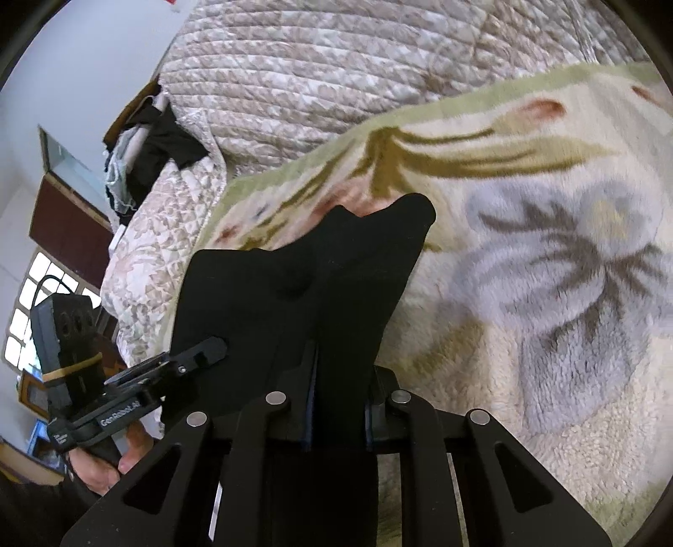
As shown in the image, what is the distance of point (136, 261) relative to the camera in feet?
1.146

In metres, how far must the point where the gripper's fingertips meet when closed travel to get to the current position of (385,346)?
0.027

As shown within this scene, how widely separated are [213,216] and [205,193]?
6.2 centimetres

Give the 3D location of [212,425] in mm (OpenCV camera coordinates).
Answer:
(-39, 45, 67)

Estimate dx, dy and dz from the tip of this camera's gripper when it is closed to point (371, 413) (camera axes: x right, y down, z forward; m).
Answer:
(0.011, 0.006, -0.054)

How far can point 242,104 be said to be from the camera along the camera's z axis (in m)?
0.356

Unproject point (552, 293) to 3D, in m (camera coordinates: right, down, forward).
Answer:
(0.103, 0.005, 0.090)

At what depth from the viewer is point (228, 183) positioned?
0.464m

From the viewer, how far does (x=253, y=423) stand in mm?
65

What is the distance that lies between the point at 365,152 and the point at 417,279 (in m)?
0.169

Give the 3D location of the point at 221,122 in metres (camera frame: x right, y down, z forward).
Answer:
(-0.214, -0.300, 0.384)

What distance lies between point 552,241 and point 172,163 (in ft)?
1.944

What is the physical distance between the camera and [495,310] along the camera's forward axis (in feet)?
0.350

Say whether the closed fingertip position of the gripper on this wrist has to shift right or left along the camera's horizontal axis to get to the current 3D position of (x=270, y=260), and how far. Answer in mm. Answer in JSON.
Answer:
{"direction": "left", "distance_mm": 52}

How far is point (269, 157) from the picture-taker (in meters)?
0.433

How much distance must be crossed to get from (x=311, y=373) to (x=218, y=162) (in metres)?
0.503

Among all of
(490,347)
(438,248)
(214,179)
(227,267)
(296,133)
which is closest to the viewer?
(490,347)

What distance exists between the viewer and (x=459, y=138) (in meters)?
0.190

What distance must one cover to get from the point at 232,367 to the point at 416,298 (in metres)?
0.124

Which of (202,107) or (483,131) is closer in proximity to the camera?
(483,131)

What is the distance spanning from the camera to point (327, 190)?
25.3 centimetres

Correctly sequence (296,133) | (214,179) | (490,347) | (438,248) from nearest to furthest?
(490,347) → (438,248) → (296,133) → (214,179)

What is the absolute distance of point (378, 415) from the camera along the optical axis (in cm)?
7.5

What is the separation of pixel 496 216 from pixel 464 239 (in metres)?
0.026

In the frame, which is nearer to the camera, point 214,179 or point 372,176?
point 372,176

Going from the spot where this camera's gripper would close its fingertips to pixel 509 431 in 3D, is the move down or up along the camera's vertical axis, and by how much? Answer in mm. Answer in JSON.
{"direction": "down", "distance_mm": 24}
